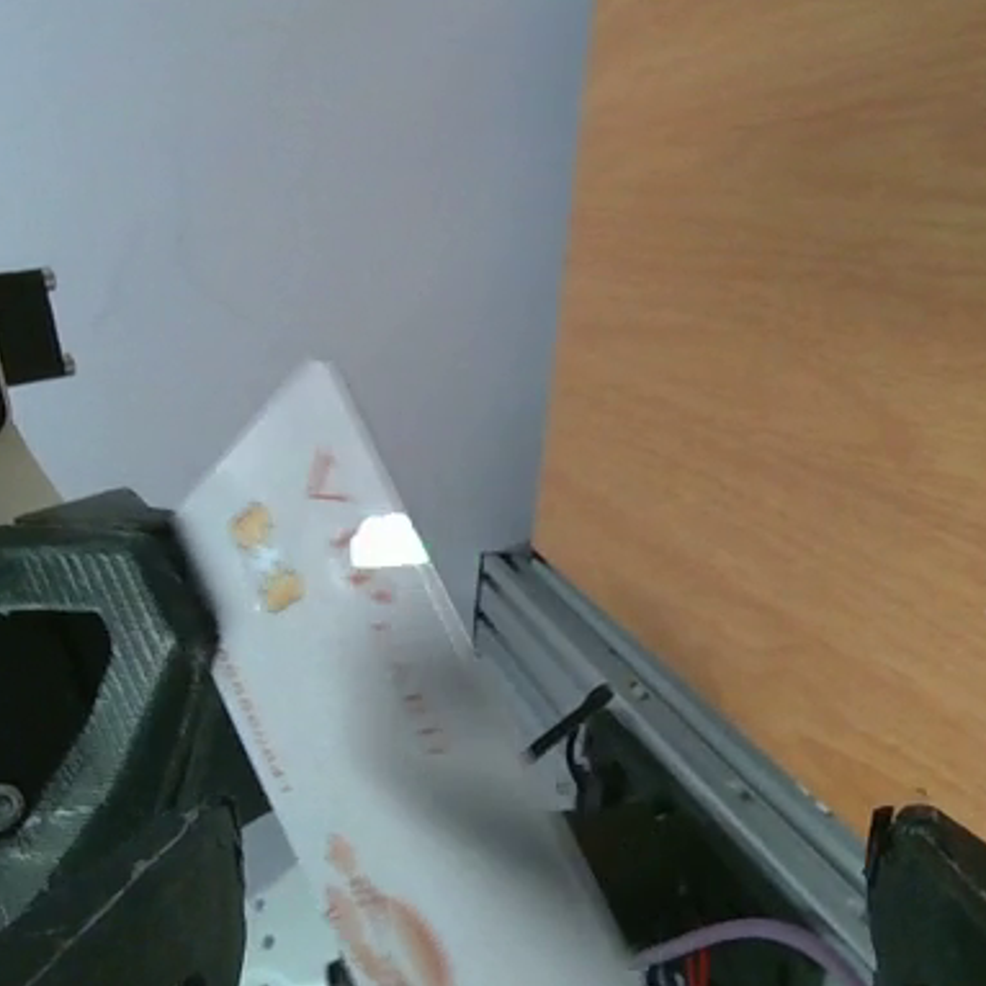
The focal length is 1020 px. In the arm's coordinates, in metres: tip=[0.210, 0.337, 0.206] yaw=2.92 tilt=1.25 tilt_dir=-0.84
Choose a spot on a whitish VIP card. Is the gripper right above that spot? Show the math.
Whitish VIP card: at (485, 951)
Going straight down, the gripper lands at: (555, 858)
Offset right in the picture ~ -0.004 m
Offset up in the picture ~ -0.009 m
Picture right, in the arm's axes = (cos(yaw), sin(yaw)) = (cos(2.92), sin(2.92)) = (-0.976, 0.220)
Picture up, in the arm's axes = (-sin(yaw), cos(yaw)) = (-0.220, -0.976)
Move = offset right * picture right + offset up * picture up = -0.004 * (-0.976, 0.220) + (-0.009) * (-0.220, -0.976) = (0.006, 0.008) m
New position = tip + move = (0.210, 0.337) + (0.006, 0.008) = (0.216, 0.345) m
Distance to move = sqrt(0.006**2 + 0.008**2) = 0.010 m
Lined up (within 0.02 m)? 0.010 < 0.02, so yes
